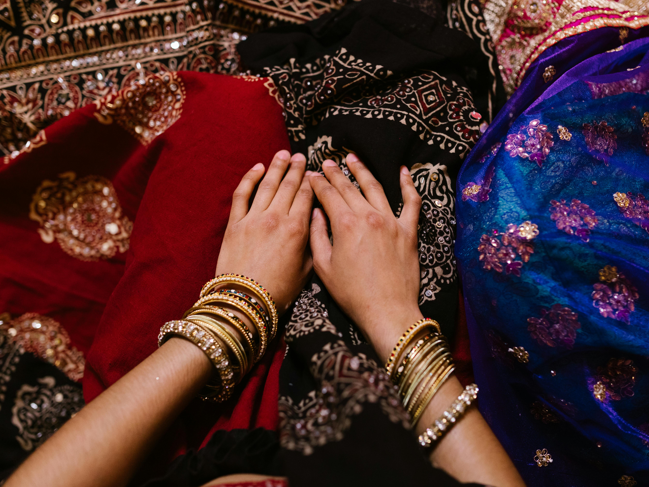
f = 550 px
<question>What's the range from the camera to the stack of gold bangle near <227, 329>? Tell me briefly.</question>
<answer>The stack of gold bangle near <227, 329> lies at roughly 15.7 inches from the camera.</answer>
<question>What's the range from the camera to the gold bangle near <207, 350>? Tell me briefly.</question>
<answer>The gold bangle near <207, 350> lies at roughly 15.3 inches from the camera.</answer>
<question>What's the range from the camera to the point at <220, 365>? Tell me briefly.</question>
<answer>The point at <220, 365> lies at roughly 15.5 inches from the camera.</answer>
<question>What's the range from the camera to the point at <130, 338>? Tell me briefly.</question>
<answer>The point at <130, 338> lies at roughly 17.2 inches from the camera.</answer>
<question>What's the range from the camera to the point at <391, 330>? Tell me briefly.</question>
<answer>The point at <391, 330> lies at roughly 15.5 inches from the camera.</answer>
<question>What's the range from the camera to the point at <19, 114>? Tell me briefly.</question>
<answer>The point at <19, 114> lies at roughly 21.4 inches from the camera.</answer>
